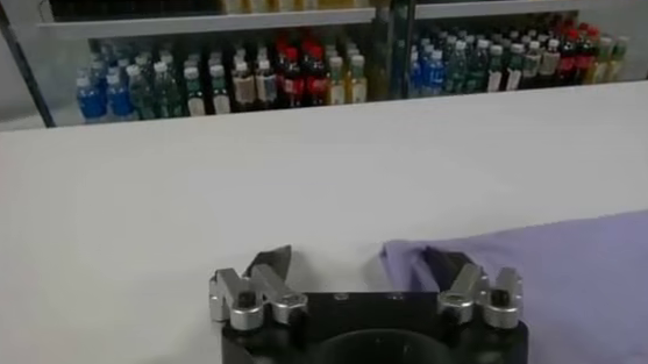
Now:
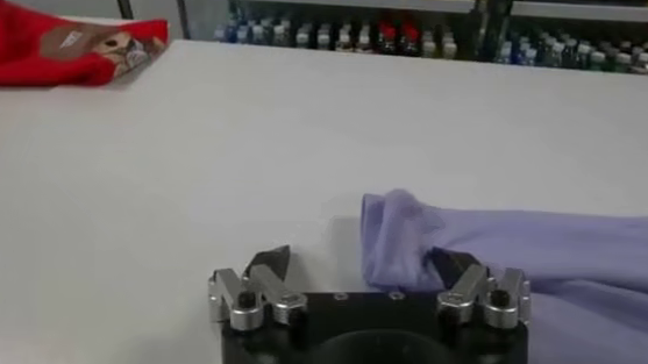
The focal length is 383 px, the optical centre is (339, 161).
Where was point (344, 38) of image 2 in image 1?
[241, 67]
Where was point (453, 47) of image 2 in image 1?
[360, 59]
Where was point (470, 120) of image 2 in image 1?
[482, 200]
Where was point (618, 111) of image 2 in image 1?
[626, 142]
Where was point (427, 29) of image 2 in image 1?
[329, 43]
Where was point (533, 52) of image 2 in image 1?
[438, 54]
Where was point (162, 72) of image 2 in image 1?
out of view
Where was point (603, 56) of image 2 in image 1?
[500, 49]
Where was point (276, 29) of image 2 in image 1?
[156, 67]
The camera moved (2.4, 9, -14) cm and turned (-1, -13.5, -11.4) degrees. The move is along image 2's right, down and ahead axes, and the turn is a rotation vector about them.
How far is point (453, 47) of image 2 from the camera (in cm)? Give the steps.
In image 1: (360, 59)
Lens distortion: small
Without the rotation = (360, 59) rotated by (1, 13.5, 11.4) degrees = (475, 62)
Shift in x = 475 − 453 = 22 px
Pixels from centre = 475 − 339 = 136 px
Depth = (focal length × move right − pixels from centre × move ahead) ÷ shift = (383 × 2.4 − 136 × (-14)) ÷ 22 = (919.2 − (-1904)) ÷ 22 = 2823.2 ÷ 22 = 128.3 cm
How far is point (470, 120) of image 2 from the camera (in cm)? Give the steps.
In image 1: (482, 200)
Lens distortion: small
Without the rotation = (482, 200) rotated by (1, 13.5, 11.4) degrees = (584, 238)
Shift in y = 238 − 120 = 118 px
Pixels from centre = 238 − 161 = 77 px
Depth = (focal length × move down − pixels from centre × move ahead) ÷ shift = (383 × 9 − 77 × (-14)) ÷ 118 = (3447 − (-1078)) ÷ 118 = 4525 ÷ 118 = 38.3 cm
